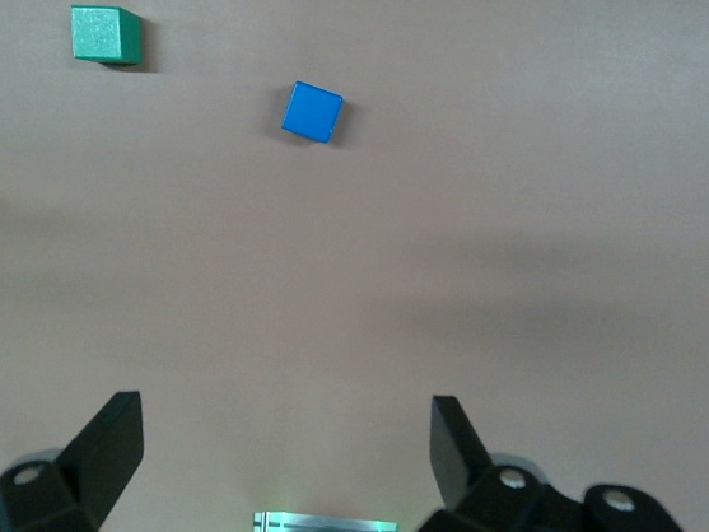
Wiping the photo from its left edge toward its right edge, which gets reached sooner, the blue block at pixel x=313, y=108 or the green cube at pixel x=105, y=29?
The green cube.
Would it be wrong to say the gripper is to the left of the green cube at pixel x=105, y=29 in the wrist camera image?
Yes.
